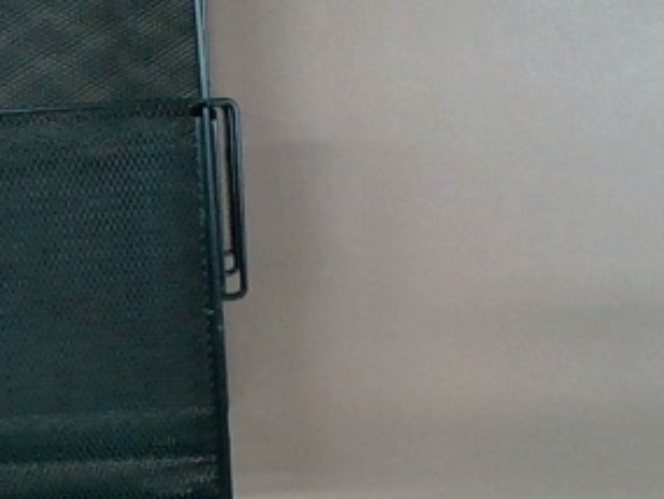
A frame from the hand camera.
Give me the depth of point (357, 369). 56.1 cm
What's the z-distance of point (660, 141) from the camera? 56.1 cm
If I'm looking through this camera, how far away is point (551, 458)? 58.5 cm
